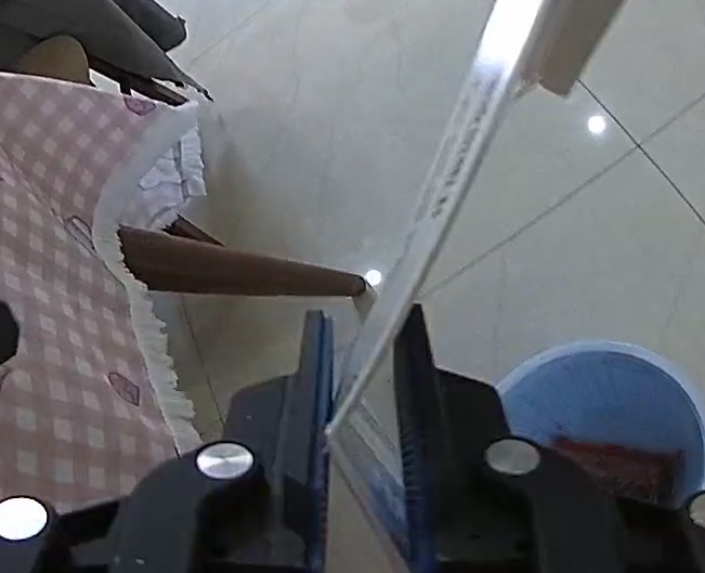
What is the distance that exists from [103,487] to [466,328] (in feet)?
2.223

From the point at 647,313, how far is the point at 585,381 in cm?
23.0

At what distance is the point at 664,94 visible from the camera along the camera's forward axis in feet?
2.966

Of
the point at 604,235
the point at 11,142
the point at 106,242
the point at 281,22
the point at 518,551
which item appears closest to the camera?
the point at 518,551

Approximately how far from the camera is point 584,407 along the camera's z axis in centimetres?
71.5

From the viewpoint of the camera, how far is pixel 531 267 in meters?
0.922

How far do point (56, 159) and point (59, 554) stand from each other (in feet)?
1.640

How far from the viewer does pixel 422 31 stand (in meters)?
1.145

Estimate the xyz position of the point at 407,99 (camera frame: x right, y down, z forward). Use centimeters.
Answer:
(9.6, -32.0, 111.2)

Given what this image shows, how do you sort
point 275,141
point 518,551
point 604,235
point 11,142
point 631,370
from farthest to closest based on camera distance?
point 275,141
point 604,235
point 631,370
point 11,142
point 518,551

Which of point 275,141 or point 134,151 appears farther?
point 275,141

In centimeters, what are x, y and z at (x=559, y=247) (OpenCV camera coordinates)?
(29.1, -4.9, 91.1)

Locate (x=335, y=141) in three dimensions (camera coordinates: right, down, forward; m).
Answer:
(-0.030, -0.253, 1.149)

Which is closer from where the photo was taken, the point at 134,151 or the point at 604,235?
the point at 134,151

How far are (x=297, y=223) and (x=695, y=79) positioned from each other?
2.275 feet

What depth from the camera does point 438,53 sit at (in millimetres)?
1117

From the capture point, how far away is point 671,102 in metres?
0.894

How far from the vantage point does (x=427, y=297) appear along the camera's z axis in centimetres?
97.8

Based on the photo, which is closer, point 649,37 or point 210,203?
point 649,37

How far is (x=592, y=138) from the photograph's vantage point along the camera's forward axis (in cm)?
93.6

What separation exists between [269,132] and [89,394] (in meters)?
0.942

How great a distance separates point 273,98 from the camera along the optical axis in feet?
4.108

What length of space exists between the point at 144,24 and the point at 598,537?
116.9cm
